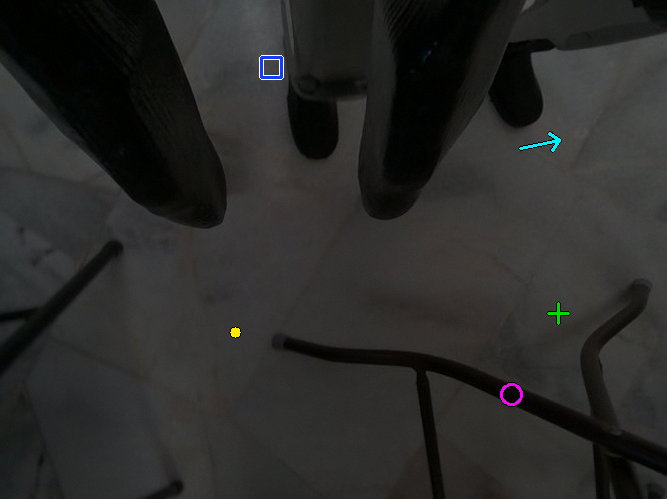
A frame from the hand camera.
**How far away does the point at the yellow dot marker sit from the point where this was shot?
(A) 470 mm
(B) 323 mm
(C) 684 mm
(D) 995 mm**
(C)

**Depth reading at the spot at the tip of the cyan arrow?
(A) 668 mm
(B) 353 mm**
(A)

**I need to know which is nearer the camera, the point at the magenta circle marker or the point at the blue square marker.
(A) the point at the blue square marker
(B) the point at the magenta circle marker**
(B)

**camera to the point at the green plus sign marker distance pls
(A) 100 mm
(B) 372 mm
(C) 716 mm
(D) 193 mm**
(C)

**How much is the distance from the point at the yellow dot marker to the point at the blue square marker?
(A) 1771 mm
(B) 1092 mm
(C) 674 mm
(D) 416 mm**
(D)

